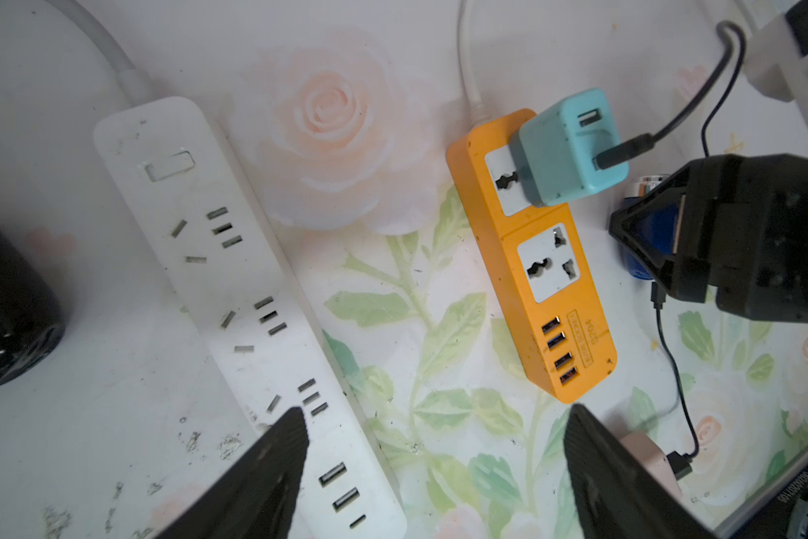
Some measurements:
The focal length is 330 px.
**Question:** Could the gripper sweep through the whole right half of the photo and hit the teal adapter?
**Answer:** yes

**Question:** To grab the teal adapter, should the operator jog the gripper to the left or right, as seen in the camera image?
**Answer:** right

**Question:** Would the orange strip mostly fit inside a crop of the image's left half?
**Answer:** no

